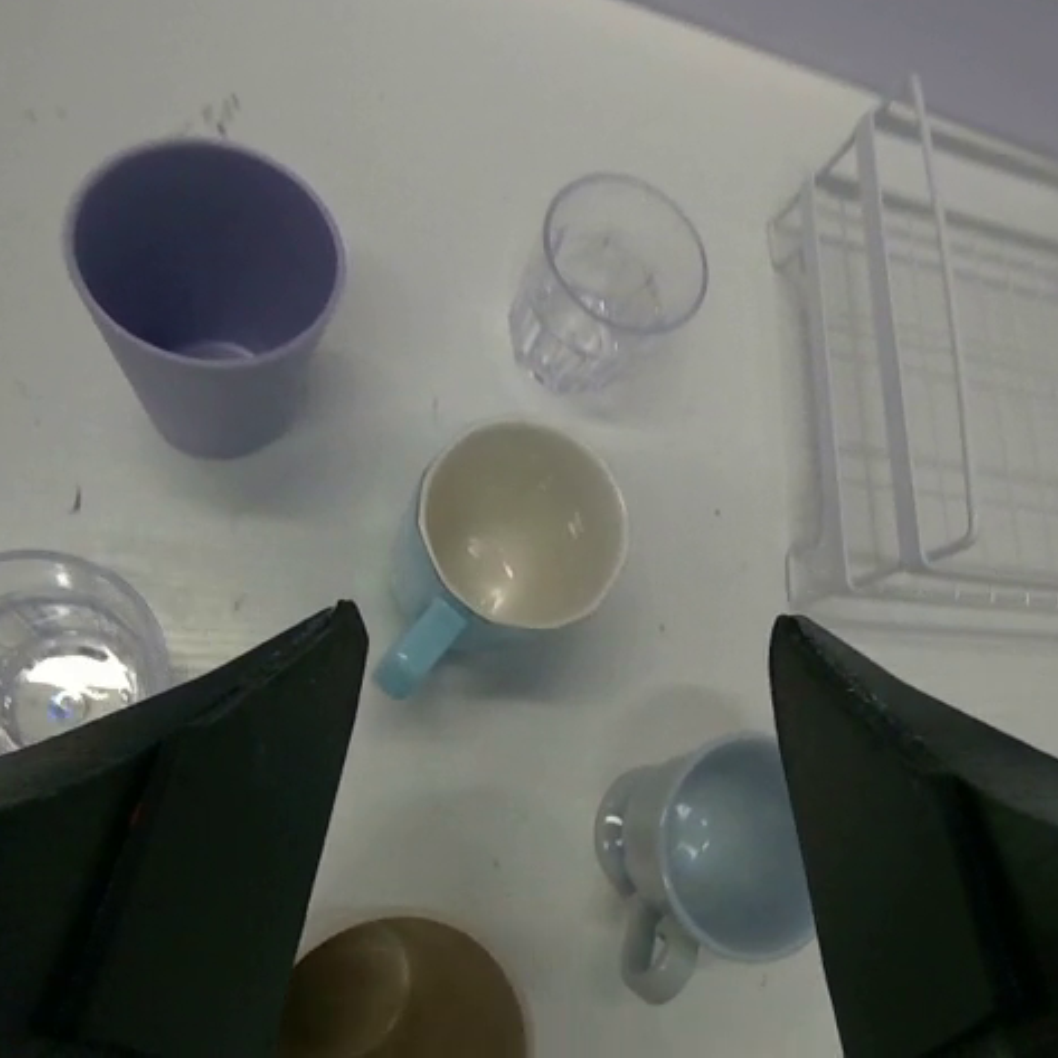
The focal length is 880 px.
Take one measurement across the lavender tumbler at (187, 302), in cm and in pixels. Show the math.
True span ≈ 8.6 cm
Edges: (111, 347), (329, 220)
Span in pixels = √((329 - 111)² + (347 - 220)²) = 252 px
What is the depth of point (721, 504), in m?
0.49
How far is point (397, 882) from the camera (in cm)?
38.0
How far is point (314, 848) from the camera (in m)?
0.13
